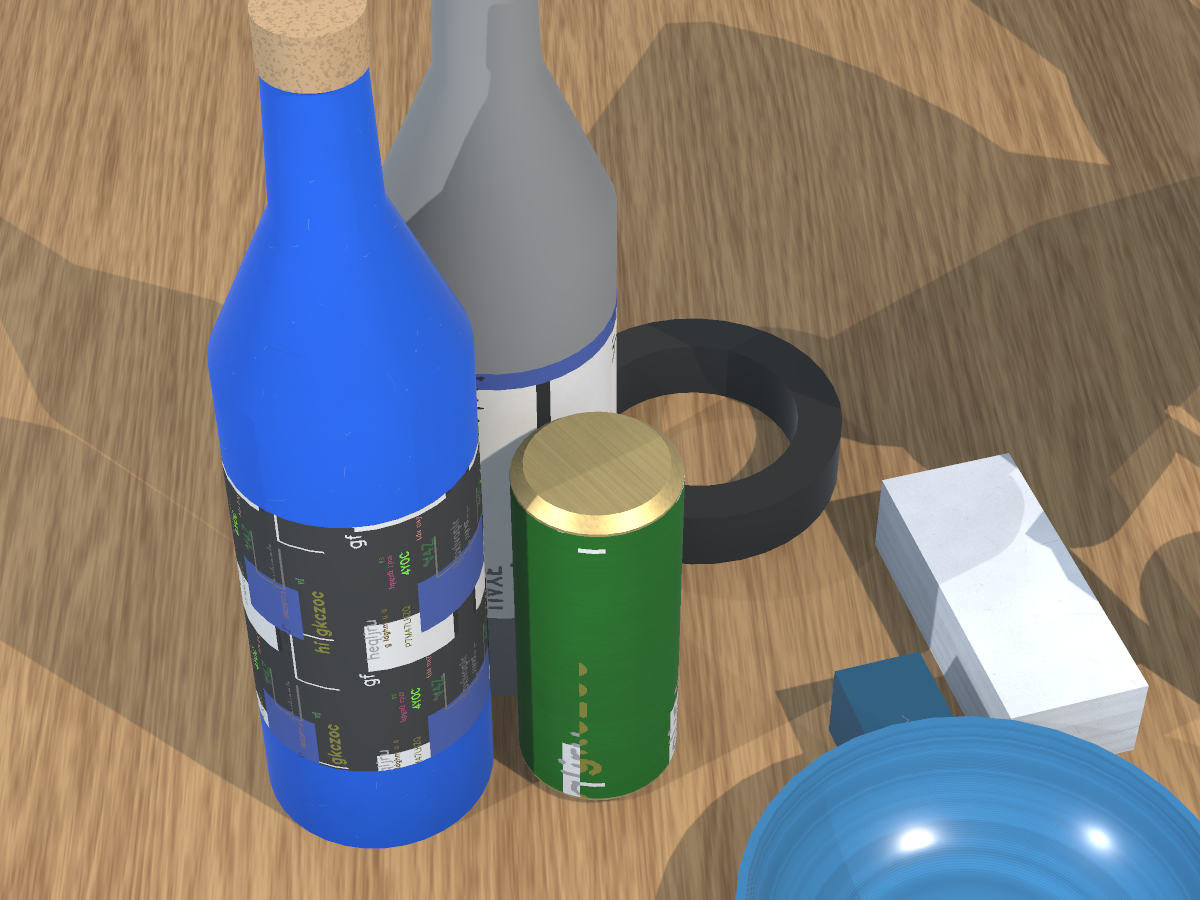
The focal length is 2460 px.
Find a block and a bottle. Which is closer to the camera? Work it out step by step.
Block: pixel (1007, 603), depth ≈ 83.8 cm
Bottle: pixel (351, 463), depth ≈ 68.3 cm
Compare the depths: 68.3 < 83.8
Closer to the camera: bottle
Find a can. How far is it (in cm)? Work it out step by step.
Pixel: (597, 602)
Edges: (514, 606), (680, 606)
Apparent size = 680 - 514 = 166 px
Actual size ≈ 5.2 cm
Distance from the camera = focal length × actual size / apparent size = 2460 × 5.2 / 166 = 77.1 cm
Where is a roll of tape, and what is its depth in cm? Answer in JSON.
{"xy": [763, 386], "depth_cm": 94.5}
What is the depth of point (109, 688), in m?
0.854
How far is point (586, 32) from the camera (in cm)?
114.0
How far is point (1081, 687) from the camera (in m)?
0.811
